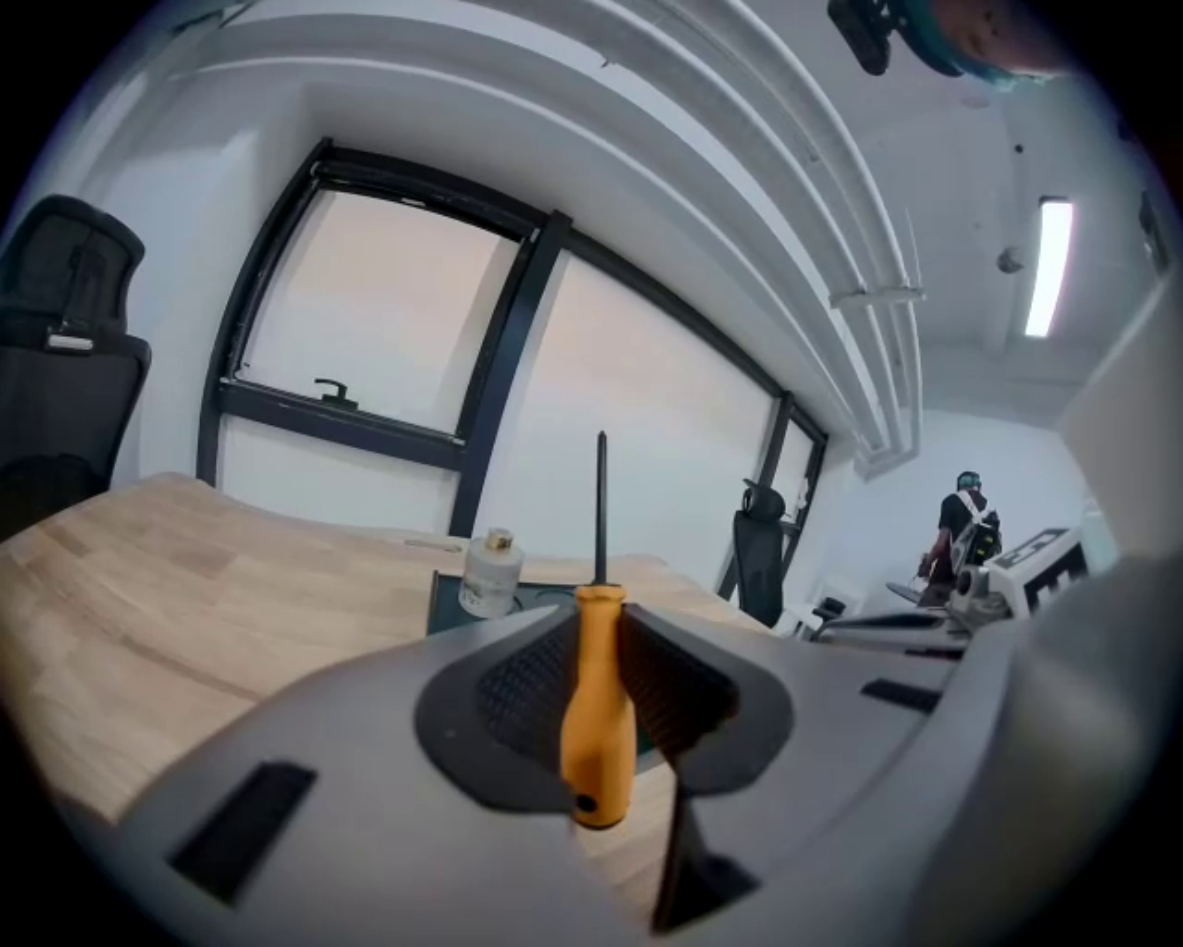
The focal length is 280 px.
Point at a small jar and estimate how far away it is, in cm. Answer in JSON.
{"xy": [494, 561], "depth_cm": 27.7}
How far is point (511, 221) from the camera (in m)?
0.684
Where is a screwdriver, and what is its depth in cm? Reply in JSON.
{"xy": [597, 709], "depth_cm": 9.5}
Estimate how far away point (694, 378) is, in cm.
123.2
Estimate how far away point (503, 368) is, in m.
0.777
